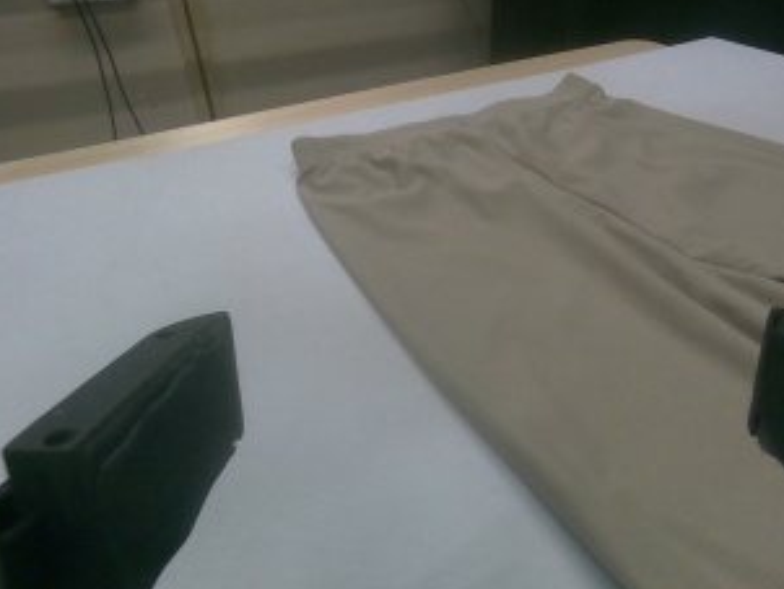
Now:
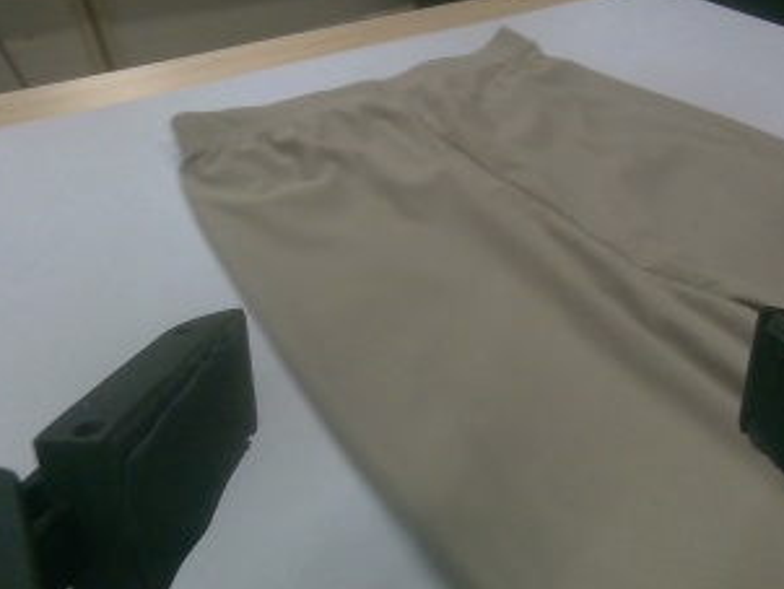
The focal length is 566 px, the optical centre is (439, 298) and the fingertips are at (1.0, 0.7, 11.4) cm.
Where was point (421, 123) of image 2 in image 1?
[497, 147]
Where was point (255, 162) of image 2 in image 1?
[358, 175]
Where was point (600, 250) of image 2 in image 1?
[654, 244]
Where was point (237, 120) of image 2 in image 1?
[344, 144]
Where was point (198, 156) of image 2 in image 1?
[312, 171]
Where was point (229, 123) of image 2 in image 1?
[338, 145]
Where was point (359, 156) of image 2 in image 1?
[444, 171]
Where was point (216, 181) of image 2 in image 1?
[326, 189]
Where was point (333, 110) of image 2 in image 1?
[422, 137]
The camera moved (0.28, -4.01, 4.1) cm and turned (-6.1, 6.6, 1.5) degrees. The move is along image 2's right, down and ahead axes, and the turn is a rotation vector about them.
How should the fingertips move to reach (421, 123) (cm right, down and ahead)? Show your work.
Same point in image 1: (497, 147)
Lens distortion: small
With the camera's turn undone = (497, 147) rotated by (6.1, -6.6, -1.5) degrees = (428, 81)
Parallax in y = 81 - 123 = -42 px
Pixels from centre = 81 - 298 = -217 px
Depth = (focal length * move down - pixels from centre * move ahead) / parallax = (566 * (-4.01) - (-217) * 4.1) / (-42) = (-2269.66 - (-889.7)) / (-42) = -1379.96 / (-42) = 32.9 cm
Right of the camera = (x - centre x) * depth / focal length = (421 - 439) * 32.9 / 566 = -1.0 cm
Down from the camera = (y - centre y) * depth / focal length = (123 - 298) * 32.9 / 566 = -10.2 cm
Offset = (right, down, depth) - fingertips = (-1.0, -10.2, 32.9) - (1.0, 0.7, 11.4) = (-2.0, -10.9, 21.5) cm
Between the fingers? no
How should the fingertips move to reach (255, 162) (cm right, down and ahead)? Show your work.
Same point in image 1: (358, 175)
Lens distortion: small
With the camera's turn undone = (358, 175) rotated by (6.1, -6.6, -1.5) degrees = (282, 109)
Parallax in y = 109 - 162 = -53 px
Pixels from centre = 109 - 298 = -189 px
Depth = (focal length * move down - pixels from centre * move ahead) / parallax = (566 * (-4.01) - (-189) * 4.1) / (-53) = (-2269.66 - (-774.9)) / (-53) = -1494.76 / (-53) = 28.2 cm
Right of the camera = (x - centre x) * depth / focal length = (255 - 439) * 28.2 / 566 = -9.2 cm
Down from the camera = (y - centre y) * depth / focal length = (162 - 298) * 28.2 / 566 = -6.8 cm
Offset = (right, down, depth) - fingertips = (-9.2, -6.8, 28.2) - (1.0, 0.7, 11.4) = (-10.2, -7.5, 16.8) cm
Between the fingers? no
